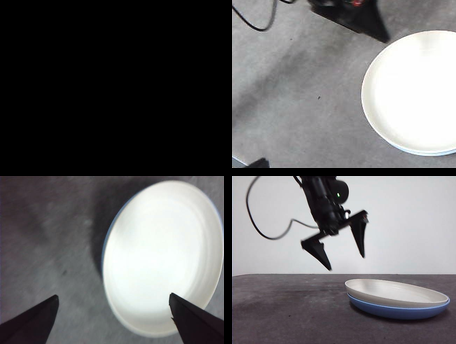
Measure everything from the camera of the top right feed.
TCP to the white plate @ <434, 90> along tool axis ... 33 cm.
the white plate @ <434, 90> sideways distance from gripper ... Right 8 cm.
